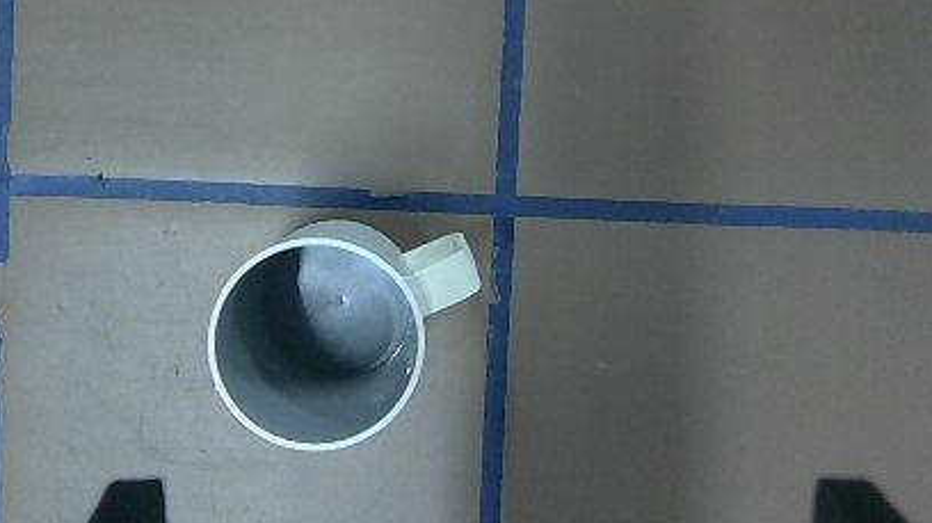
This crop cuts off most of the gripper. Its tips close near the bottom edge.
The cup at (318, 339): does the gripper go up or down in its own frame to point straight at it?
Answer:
Down
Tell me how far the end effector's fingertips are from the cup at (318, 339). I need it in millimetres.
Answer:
About 350 millimeters
